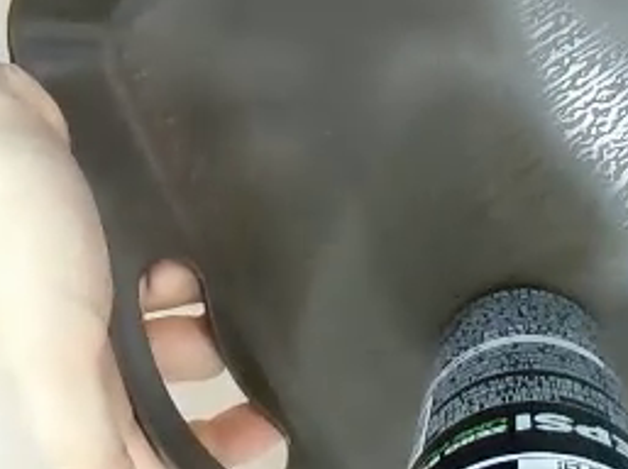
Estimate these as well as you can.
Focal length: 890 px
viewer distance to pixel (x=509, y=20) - 26.1 cm
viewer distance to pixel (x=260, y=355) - 30.0 cm
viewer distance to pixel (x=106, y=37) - 28.4 cm
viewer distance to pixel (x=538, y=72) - 26.2 cm
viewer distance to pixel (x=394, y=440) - 29.8 cm
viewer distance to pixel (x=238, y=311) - 29.7 cm
